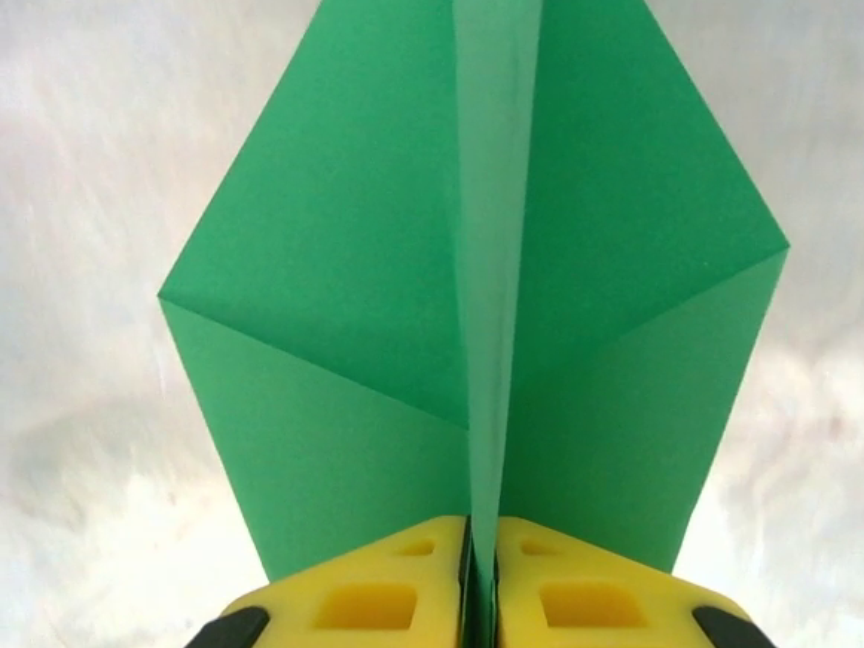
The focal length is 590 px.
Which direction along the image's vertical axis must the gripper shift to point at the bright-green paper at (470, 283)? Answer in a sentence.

Camera frame says up.

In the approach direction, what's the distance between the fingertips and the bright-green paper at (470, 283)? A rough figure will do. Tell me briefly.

Around 10 millimetres to go.

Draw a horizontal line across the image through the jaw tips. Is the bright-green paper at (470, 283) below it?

No.

